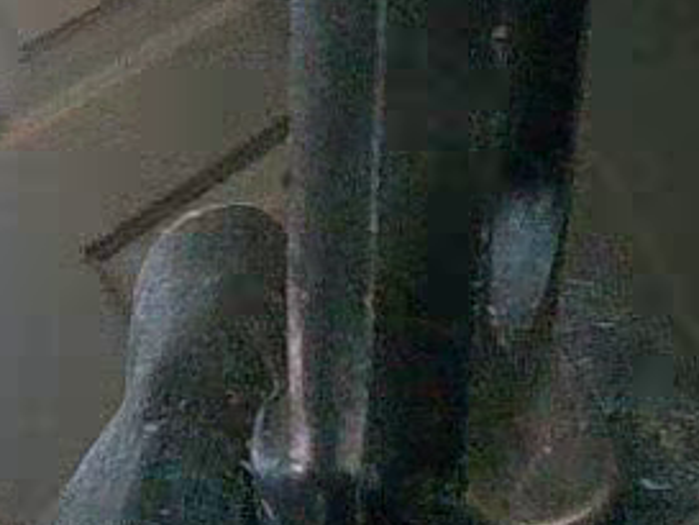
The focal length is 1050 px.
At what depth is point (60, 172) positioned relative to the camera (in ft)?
1.949

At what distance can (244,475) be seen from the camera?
0.065 m

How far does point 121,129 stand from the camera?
60.9 centimetres

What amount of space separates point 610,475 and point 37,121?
574 millimetres

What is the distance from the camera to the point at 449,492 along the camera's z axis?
2.22 inches

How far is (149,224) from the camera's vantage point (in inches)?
23.91

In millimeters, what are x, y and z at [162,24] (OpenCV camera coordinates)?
(-113, -143, 623)

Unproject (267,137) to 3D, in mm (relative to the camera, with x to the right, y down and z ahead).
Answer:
(-52, -78, 642)

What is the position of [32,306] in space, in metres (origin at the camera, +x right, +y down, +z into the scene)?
(-0.177, 0.024, 0.574)

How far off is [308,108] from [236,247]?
0.041m

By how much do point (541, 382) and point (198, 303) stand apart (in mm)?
34

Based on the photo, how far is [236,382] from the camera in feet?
0.236

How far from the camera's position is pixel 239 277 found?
9.0 centimetres

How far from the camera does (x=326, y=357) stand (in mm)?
56

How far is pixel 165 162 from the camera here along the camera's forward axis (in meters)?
0.616
